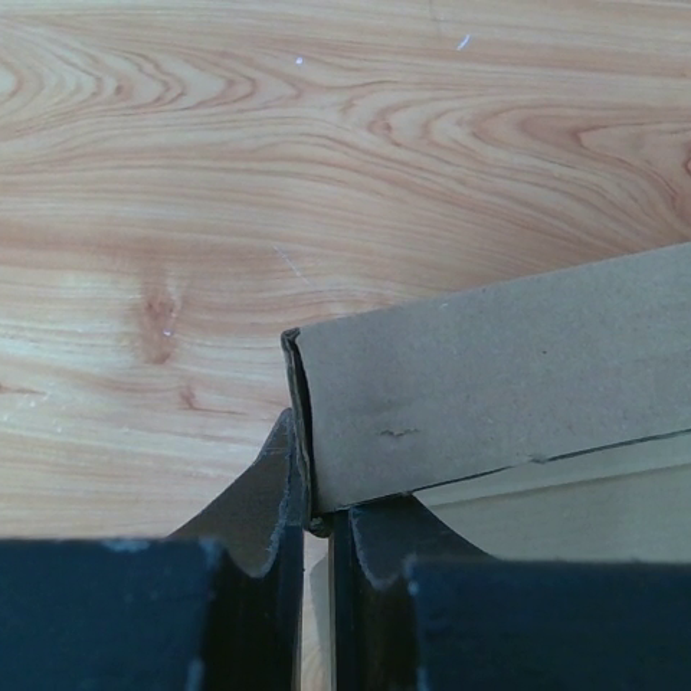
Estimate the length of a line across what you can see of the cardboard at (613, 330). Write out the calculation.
True span ≈ 2.7 cm
Edges: (599, 262), (637, 441)
Span in pixels = sqrt((637 - 599)^2 + (441 - 262)^2) = 183 px
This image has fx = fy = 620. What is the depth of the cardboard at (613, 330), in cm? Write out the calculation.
Distance = focal length * true span / span in pixels = 620 * 2.7 / 183 = 9.1 cm
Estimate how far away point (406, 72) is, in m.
0.242
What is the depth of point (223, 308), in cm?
23.6
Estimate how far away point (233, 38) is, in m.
0.251
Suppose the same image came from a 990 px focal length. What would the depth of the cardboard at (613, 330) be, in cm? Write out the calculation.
Distance = focal length * true span / span in pixels = 990 * 2.7 / 183 = 14.6 cm
